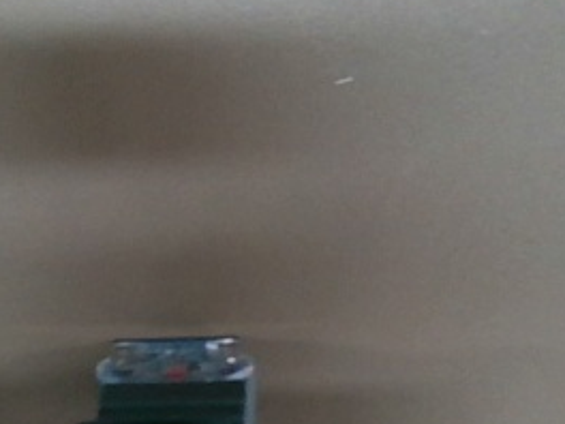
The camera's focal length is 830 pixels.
Please report the distance between the lens and the spot at pixel [200, 7]. Report lengths in inches. Leave out the unit.
Answer:
7
Let me know the depth of the spot at pixel [266, 392]. Report lengths in inches. Leave out the unit.
Answer:
8
Give me the depth of the spot at pixel [182, 84]. Report lengths in inches. Leave out the unit.
Answer:
8
What depth would a depth sensor at the camera report for the spot at pixel [208, 161]? Report lengths in inches. Leave out the unit.
Answer:
8
depth of the spot at pixel [178, 172]
Report lengths in inches. Leave out the unit.
Answer:
8
How far is the spot at pixel [476, 360] from where the picture was taken? Report lengths in inches. Leave out the unit.
Answer:
9
